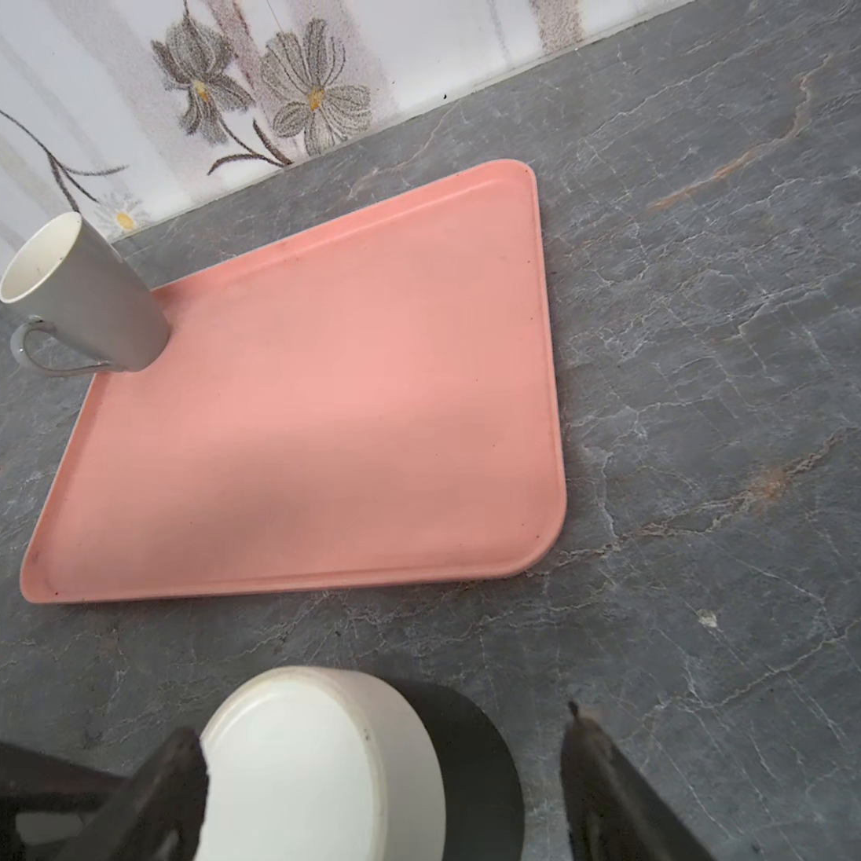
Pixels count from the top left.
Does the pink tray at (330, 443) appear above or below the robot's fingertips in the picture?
The pink tray at (330, 443) appears above the robot's fingertips in the picture.
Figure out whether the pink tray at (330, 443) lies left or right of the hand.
The answer is left.
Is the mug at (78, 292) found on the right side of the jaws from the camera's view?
no
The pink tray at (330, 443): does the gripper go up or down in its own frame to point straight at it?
You'd move down.
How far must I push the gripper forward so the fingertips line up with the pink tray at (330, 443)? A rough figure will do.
About 23 cm.
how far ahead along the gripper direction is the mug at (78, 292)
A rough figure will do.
It's 33 cm.
